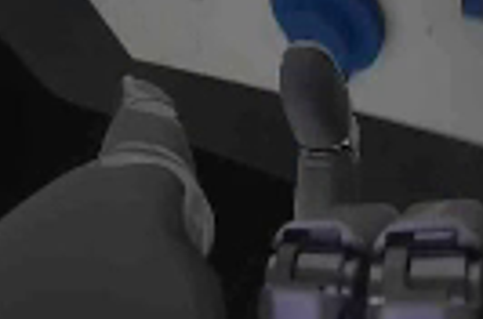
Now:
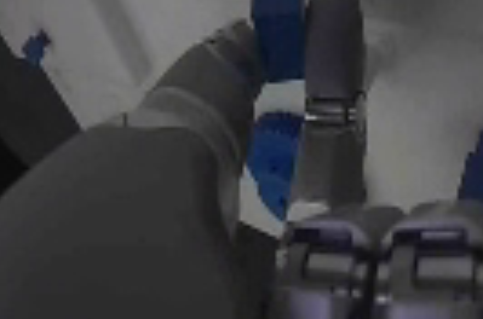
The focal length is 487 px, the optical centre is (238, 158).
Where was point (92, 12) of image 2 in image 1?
out of view
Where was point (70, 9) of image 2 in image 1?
out of view
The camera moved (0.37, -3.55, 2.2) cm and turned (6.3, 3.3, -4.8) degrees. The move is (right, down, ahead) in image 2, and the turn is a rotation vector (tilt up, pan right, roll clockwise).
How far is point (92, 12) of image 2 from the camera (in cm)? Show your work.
In image 1: out of view, so can't triangulate
Depth ≈ 22.7 cm
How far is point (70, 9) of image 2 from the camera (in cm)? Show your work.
In image 1: out of view, so can't triangulate
Depth ≈ 23.8 cm
